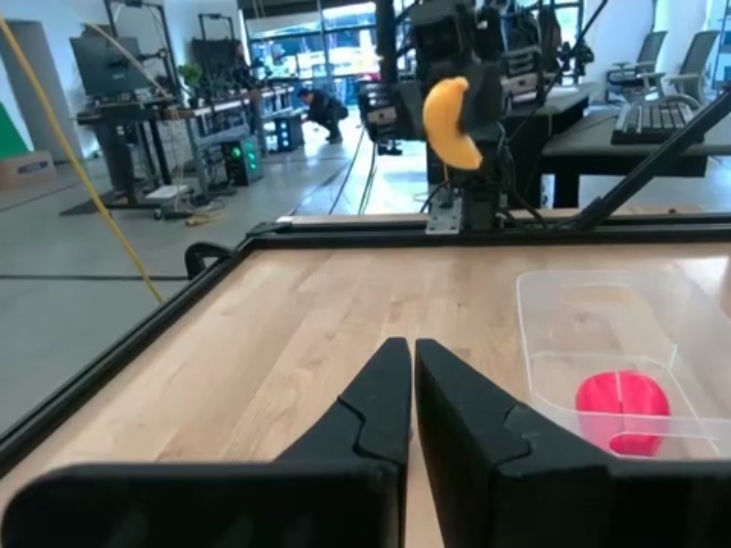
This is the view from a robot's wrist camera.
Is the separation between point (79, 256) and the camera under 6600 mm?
Yes.
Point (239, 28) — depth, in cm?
483.8
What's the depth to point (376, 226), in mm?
811
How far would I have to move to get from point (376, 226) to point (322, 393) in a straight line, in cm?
42.0
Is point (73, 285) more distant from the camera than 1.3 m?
Yes.
